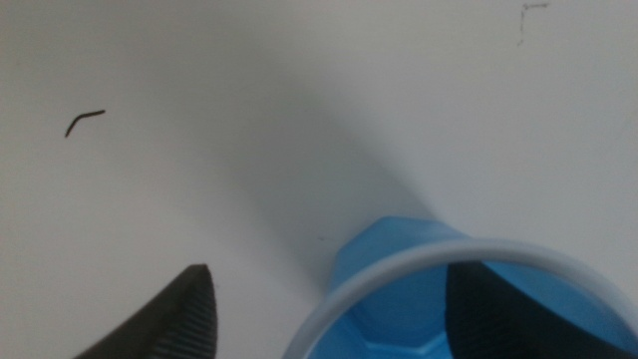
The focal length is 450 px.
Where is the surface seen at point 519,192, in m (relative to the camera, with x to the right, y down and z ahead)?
(0.065, 0.004, 0.149)

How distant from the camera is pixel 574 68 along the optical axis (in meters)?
0.145

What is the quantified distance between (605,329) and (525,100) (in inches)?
3.21

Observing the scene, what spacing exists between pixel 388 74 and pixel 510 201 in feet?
0.192

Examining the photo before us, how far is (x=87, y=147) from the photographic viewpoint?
0.489 feet

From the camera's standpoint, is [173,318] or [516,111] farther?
[516,111]

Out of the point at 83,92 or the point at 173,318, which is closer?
the point at 173,318

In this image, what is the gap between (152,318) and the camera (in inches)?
3.47

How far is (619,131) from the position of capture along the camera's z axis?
147mm

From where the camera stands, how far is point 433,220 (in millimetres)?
151

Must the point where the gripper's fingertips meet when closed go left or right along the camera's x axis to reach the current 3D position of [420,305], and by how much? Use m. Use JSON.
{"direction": "right", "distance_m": 0.028}

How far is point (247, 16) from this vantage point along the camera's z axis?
144mm

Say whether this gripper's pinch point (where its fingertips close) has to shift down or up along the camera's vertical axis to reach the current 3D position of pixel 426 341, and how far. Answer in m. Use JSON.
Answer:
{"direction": "down", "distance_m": 0.024}

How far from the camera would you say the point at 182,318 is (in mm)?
95

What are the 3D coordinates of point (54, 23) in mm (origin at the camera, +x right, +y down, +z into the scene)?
(-87, -51, 145)

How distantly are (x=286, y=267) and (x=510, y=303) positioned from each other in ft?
0.263

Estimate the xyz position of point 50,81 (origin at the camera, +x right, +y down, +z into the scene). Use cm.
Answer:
(-8.9, -3.3, 14.7)

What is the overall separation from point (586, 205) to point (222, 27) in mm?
132

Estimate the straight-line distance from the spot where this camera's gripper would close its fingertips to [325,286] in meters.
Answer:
0.035

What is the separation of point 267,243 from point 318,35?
0.070 meters

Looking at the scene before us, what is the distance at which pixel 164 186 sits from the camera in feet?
0.492

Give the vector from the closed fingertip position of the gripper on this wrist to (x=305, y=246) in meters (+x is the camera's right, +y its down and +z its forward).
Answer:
(-0.010, -0.007, 0.033)

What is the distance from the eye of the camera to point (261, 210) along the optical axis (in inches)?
5.93

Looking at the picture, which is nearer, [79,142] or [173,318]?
[173,318]

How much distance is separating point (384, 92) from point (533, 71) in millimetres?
48
